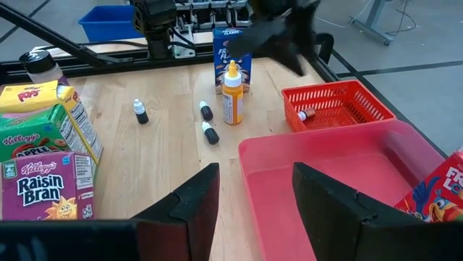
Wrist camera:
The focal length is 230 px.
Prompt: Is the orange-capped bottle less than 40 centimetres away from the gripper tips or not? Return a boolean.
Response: true

